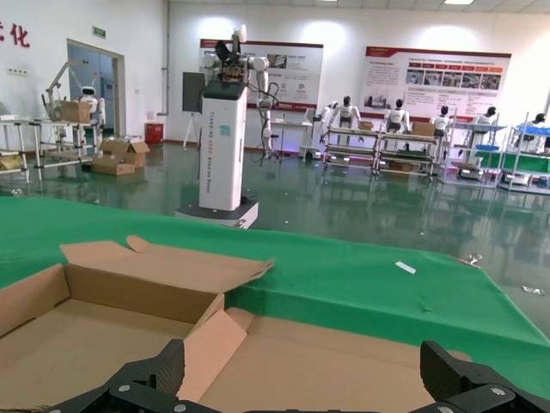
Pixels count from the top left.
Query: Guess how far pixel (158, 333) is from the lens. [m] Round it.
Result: 0.4 m
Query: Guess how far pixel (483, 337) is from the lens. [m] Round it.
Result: 0.5 m
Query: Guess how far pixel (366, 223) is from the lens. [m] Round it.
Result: 3.5 m
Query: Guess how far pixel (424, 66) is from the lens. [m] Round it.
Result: 6.0 m
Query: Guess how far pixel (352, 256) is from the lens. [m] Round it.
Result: 0.7 m
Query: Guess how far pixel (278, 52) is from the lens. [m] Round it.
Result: 6.2 m
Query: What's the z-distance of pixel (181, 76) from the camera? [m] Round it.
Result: 6.7 m
